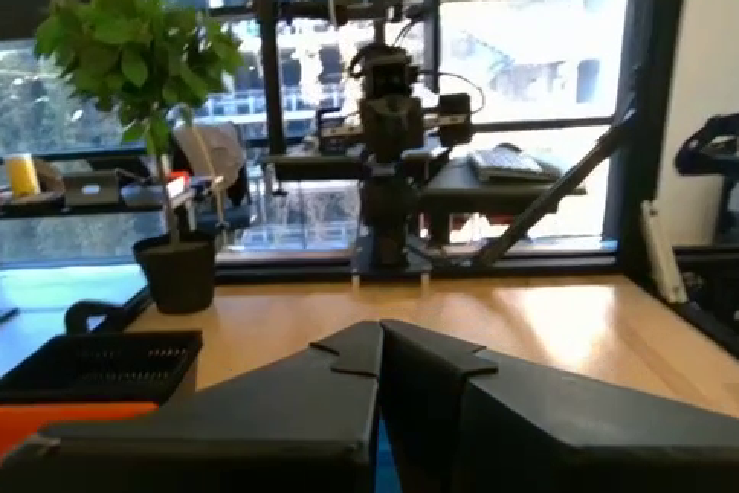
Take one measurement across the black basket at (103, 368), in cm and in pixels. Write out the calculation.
Real size: about 16.2 cm
Opposite edges: (12, 369), (192, 367)
Size in pixels = sqrt((192 - 12)^2 + (369 - 367)^2) = 180 px
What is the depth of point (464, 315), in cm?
66.5
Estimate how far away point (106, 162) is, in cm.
204.0
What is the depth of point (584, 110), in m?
3.124
